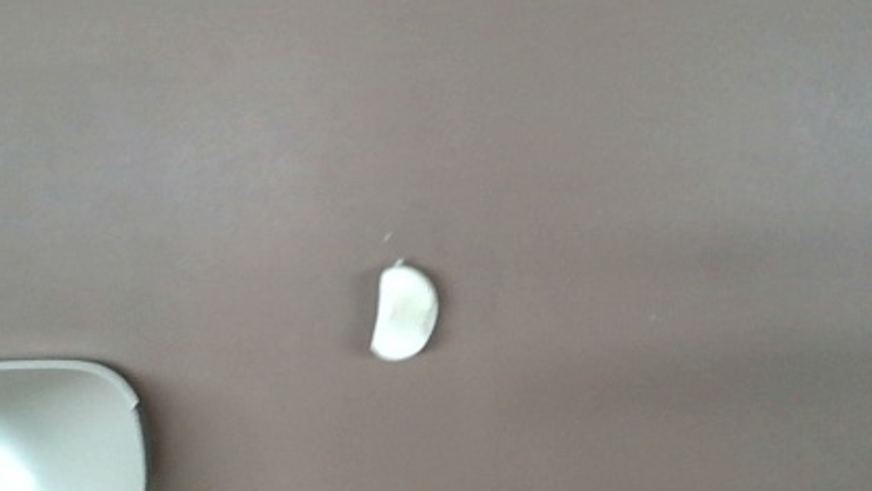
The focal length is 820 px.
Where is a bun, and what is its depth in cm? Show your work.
Pixel: (401, 312)
Endpoints: (399, 361), (413, 265)
Apparent size = √((413 − 399)² + (361 − 265)²) = 97 px
True size ≈ 6.7 cm
Depth = focal length × true size ÷ apparent size = 820 × 6.7 ÷ 97 = 56.6 cm
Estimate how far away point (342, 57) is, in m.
0.574
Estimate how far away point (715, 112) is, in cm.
56.3
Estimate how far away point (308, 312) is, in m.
0.595
